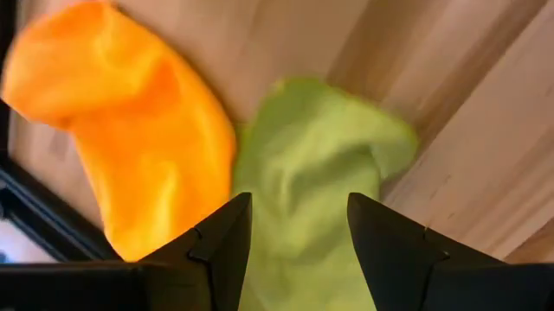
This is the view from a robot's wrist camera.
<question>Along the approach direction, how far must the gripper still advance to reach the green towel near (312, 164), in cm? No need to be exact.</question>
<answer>10 centimetres.</answer>
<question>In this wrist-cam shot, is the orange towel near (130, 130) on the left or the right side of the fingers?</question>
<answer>Left.</answer>
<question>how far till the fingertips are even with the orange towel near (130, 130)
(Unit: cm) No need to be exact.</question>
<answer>17 centimetres.</answer>
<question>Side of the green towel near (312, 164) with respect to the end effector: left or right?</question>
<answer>Right.</answer>
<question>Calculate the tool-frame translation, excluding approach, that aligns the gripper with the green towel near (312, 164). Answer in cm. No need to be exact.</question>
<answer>Right by 2 centimetres and down by 2 centimetres.</answer>
